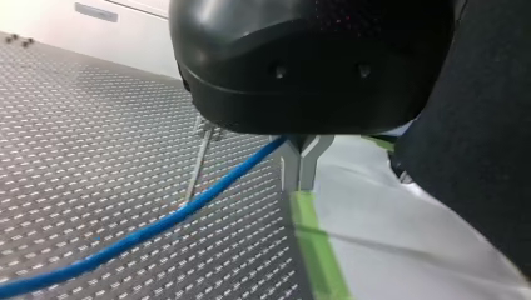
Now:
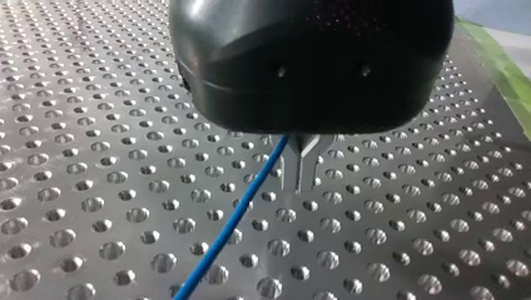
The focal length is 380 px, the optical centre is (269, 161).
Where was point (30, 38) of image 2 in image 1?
out of view
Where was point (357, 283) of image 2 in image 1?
out of view
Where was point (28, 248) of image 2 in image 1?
out of view
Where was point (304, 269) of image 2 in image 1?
out of view
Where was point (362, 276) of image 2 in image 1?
out of view
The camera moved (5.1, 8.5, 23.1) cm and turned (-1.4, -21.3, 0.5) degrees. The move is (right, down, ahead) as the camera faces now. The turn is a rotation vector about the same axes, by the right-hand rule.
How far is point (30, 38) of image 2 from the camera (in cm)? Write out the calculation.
Same point in image 1: out of view, so can't triangulate
Depth ≈ 30.6 cm
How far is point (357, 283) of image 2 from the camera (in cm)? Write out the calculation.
Same point in image 1: out of view, so can't triangulate
Depth ≈ 14.4 cm
